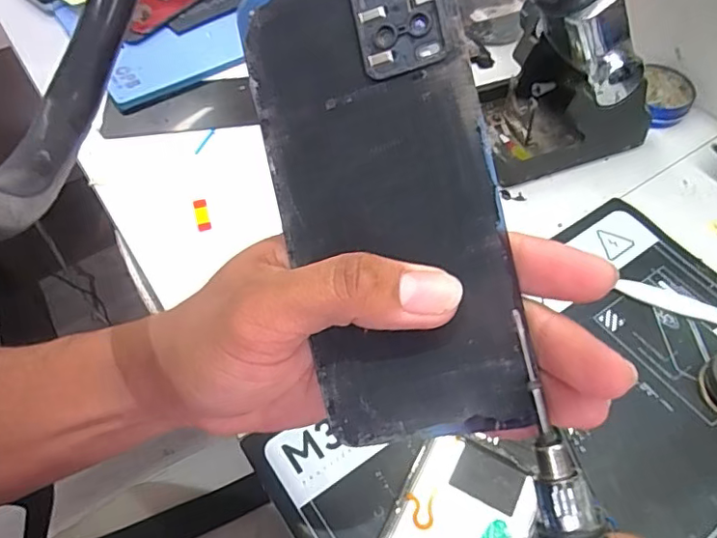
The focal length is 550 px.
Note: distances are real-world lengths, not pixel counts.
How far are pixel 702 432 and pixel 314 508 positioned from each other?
0.237 metres

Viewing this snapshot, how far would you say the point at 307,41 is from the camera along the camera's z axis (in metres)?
0.187

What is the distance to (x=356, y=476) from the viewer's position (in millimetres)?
318

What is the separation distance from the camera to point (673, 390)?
1.147 feet

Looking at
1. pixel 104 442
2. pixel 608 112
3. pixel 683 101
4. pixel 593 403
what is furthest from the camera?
pixel 683 101

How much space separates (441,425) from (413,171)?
0.084 meters

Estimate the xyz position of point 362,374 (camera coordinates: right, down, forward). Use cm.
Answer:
(0.1, 3.6, 18.9)

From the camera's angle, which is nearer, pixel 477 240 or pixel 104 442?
pixel 477 240

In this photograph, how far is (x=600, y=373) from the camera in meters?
0.156

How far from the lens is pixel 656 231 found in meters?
0.424

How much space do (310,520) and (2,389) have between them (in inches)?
6.69

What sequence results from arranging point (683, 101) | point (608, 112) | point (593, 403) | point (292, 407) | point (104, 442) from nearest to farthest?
1. point (593, 403)
2. point (292, 407)
3. point (104, 442)
4. point (608, 112)
5. point (683, 101)

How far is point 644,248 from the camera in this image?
41.4cm

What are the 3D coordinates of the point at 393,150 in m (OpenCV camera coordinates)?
(0.011, -0.038, 0.181)

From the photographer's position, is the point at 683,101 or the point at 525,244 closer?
the point at 525,244

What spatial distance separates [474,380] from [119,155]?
1.360 feet

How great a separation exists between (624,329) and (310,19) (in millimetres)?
299

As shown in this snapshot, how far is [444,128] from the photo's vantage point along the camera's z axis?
0.177 meters

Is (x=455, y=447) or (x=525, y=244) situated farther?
(x=455, y=447)

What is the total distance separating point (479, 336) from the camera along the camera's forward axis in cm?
17.6

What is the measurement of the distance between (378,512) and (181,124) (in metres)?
0.360

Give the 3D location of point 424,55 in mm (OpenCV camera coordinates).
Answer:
(21, -68, 177)

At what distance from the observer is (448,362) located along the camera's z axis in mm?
180
